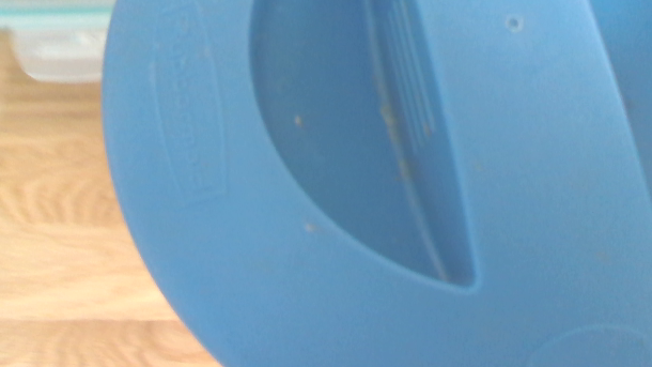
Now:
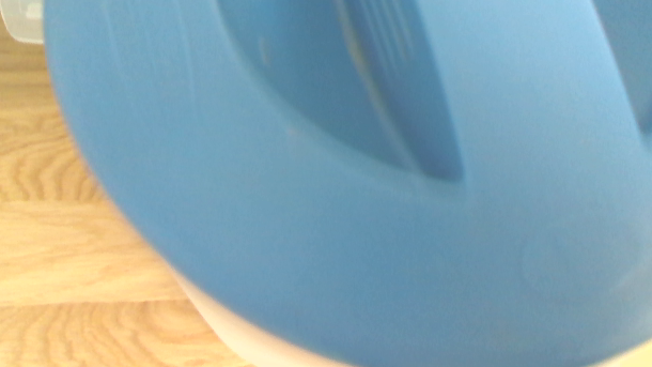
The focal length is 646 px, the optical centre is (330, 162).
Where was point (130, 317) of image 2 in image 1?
[137, 334]
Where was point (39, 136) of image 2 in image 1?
[60, 163]
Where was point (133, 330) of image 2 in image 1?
[138, 346]
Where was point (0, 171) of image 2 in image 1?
[25, 195]
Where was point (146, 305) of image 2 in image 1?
[151, 324]
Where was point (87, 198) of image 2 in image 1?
[102, 222]
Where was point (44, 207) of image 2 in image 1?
[63, 229]
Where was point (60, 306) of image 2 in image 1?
[74, 322]
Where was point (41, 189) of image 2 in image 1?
[60, 213]
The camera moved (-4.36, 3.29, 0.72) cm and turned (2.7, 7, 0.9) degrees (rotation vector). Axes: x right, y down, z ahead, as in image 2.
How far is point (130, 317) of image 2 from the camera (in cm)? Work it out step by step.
In image 1: (137, 334)
Lens distortion: small
With the camera's turn undone = (137, 334) rotated by (-2.7, -7, -0.9) degrees = (47, 380)
Disparity in x = 47 - 130 = -83 px
Pixels from centre = 47 - 330 = -283 px
Depth = (focal length · move right - pixels from centre · move ahead) / disparity = (646 · (-4.36) - (-283) · 0.72) / (-83) = (-2816.56 - (-203.76)) / (-83) = -2612.8 / (-83) = 31.5 cm
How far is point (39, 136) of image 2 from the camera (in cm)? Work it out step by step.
In image 1: (60, 163)
Lens distortion: small
With the camera's turn undone = (60, 163) rotated by (-2.7, -7, -0.9) degrees = (-38, 200)
Disparity in x = -38 - 39 = -77 px
Pixels from centre = -38 - 330 = -368 px
Depth = (focal length · move right - pixels from centre · move ahead) / disparity = (646 · (-4.36) - (-368) · 0.72) / (-77) = (-2816.56 - (-264.96)) / (-77) = -2551.6 / (-77) = 33.1 cm
